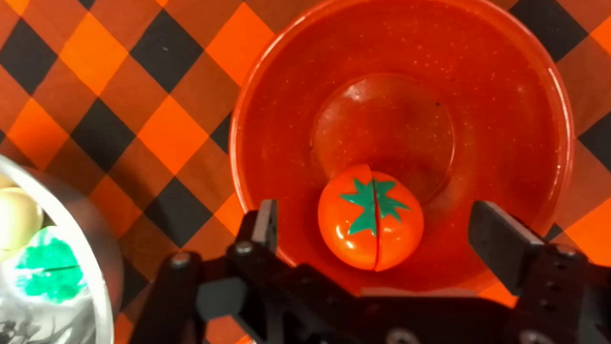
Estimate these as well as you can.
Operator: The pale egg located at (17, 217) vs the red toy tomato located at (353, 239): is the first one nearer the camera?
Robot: No.
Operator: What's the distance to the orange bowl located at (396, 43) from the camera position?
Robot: About 198 millimeters.
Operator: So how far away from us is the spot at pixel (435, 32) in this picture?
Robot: About 181 millimeters.
